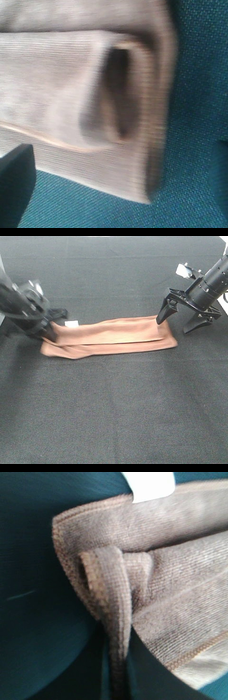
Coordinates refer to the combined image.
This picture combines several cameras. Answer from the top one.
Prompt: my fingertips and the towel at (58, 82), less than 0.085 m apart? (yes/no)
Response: yes

